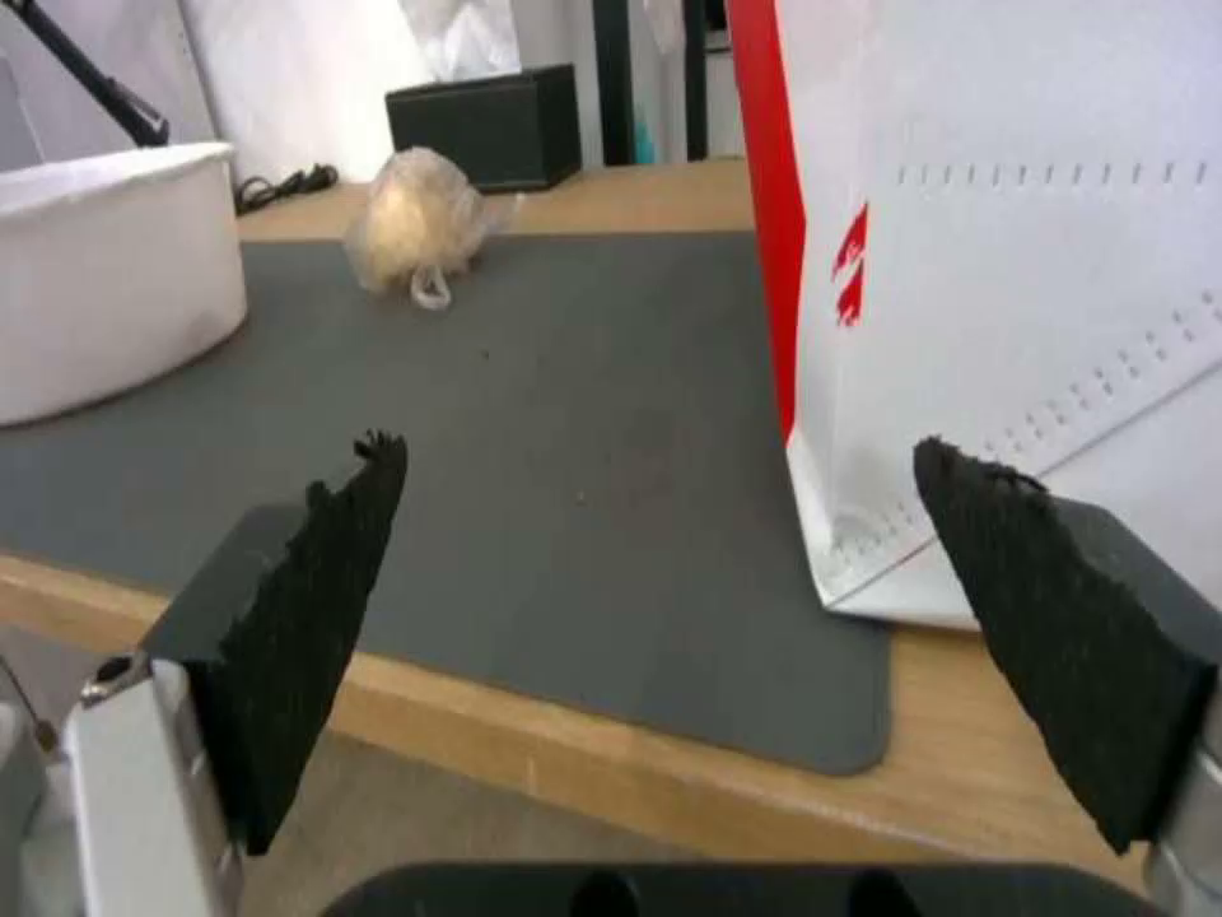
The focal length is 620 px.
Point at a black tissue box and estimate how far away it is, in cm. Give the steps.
Location: (507, 129)
Edge pixels: (397, 150), (577, 123)
Span in pixels = sqrt((577 - 397)^2 + (150 - 123)^2) = 182 px
Actual span ≈ 22.4 cm
Depth = focal length * actual span / span in pixels = 620 * 22.4 / 182 = 76.3 cm
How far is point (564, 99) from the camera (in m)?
0.755
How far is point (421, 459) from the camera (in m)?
0.319
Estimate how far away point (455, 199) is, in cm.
48.9
